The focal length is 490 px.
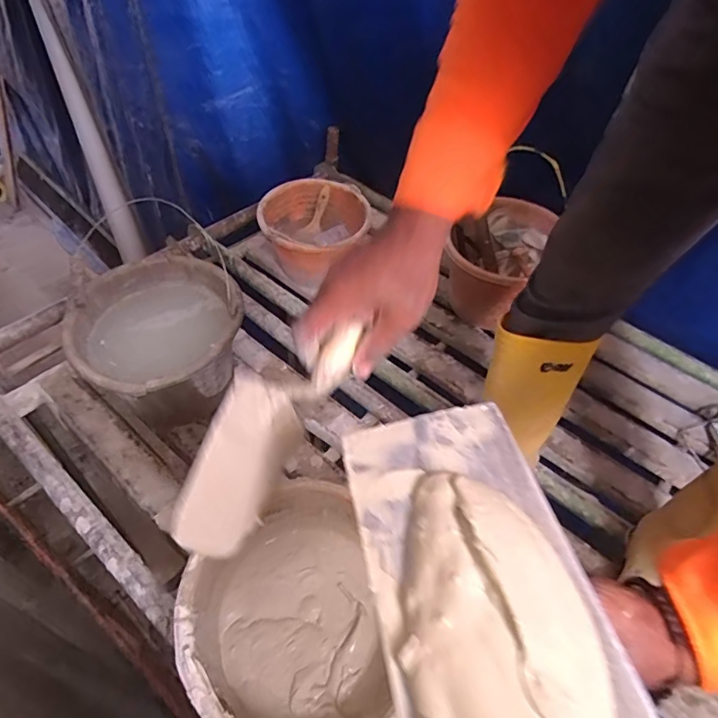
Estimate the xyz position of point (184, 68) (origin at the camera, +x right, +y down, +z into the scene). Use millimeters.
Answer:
(-480, -797, 1353)

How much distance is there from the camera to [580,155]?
2.752 feet

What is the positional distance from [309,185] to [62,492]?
0.79 metres

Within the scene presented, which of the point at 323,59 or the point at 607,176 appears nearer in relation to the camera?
the point at 607,176

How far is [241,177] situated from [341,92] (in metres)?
0.40

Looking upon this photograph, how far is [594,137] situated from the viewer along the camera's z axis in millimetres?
821

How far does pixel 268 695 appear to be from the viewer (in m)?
0.55

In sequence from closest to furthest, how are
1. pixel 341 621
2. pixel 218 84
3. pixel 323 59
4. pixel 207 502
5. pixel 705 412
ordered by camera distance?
1. pixel 207 502
2. pixel 341 621
3. pixel 705 412
4. pixel 323 59
5. pixel 218 84

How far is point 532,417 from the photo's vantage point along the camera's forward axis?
705mm

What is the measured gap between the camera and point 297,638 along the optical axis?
0.59 metres

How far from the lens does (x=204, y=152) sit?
58.04 inches

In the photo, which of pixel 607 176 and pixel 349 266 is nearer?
pixel 349 266

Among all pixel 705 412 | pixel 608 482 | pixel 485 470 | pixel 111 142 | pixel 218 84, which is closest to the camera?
pixel 485 470

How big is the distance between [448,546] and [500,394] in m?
0.47

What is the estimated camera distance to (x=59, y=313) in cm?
106.7

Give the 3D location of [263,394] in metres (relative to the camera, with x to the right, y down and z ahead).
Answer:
(-0.082, 0.031, 0.423)

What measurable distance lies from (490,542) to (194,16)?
148.9cm

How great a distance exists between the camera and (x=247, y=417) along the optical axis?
0.41m

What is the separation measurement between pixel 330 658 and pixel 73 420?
0.62 meters

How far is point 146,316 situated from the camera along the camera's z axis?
0.85 meters

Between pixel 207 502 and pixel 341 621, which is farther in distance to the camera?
pixel 341 621

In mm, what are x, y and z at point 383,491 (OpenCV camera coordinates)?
(14, 74, 274)

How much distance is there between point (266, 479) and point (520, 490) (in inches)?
8.90
